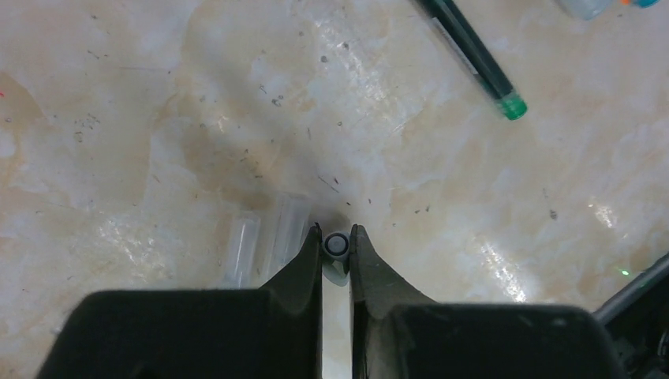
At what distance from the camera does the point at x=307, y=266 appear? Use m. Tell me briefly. The depth of the point at x=307, y=266 is 0.098m.
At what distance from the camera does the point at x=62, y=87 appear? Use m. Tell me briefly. The depth of the point at x=62, y=87 is 0.115m.
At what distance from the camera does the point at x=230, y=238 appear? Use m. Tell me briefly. The depth of the point at x=230, y=238 is 0.145m.
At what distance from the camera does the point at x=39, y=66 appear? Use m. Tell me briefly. The depth of the point at x=39, y=66 is 0.112m.
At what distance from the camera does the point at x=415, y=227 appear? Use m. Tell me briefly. The depth of the point at x=415, y=227 is 0.165m.
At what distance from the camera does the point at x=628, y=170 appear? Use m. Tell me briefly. The depth of the point at x=628, y=170 is 0.185m.
